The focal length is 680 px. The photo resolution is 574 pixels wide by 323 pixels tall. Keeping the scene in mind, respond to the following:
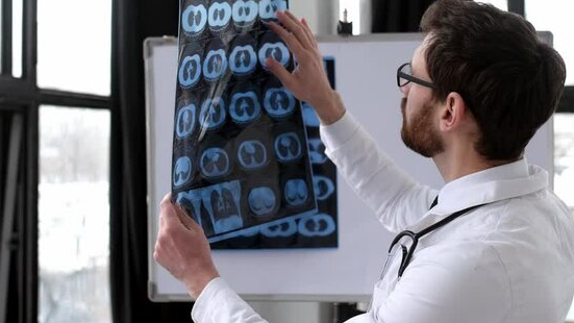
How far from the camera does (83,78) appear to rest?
2.52 meters

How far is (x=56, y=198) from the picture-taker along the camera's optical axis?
2411 millimetres

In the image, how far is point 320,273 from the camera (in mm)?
1862

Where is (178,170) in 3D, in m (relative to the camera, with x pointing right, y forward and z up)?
(-0.21, 1.33, -0.02)

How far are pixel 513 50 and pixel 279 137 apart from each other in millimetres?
625

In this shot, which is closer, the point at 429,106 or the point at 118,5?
the point at 429,106

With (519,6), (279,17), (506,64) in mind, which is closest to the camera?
(506,64)

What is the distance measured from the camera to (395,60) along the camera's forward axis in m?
1.89

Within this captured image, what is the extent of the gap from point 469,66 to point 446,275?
12.8 inches

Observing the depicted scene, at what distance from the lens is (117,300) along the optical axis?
8.14 feet

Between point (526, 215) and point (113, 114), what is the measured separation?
1780 millimetres

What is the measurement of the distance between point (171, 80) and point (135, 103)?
0.55 m

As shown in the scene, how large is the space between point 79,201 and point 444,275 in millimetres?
1867

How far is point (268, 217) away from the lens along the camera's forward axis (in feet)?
5.07

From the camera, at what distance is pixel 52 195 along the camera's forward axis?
2.40 m

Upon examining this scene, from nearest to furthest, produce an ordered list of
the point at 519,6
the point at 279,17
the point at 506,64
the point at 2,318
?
the point at 506,64
the point at 279,17
the point at 2,318
the point at 519,6

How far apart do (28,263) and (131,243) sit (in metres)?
0.37

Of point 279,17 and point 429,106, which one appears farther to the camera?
point 279,17

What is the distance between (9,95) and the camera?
215 centimetres

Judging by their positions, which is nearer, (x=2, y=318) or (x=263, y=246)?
(x=263, y=246)

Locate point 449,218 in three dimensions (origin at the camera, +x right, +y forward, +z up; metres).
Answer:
(0.25, 1.04, -0.09)

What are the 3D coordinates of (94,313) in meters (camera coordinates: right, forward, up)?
(-0.73, 2.58, -0.58)

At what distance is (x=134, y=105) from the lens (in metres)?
2.47
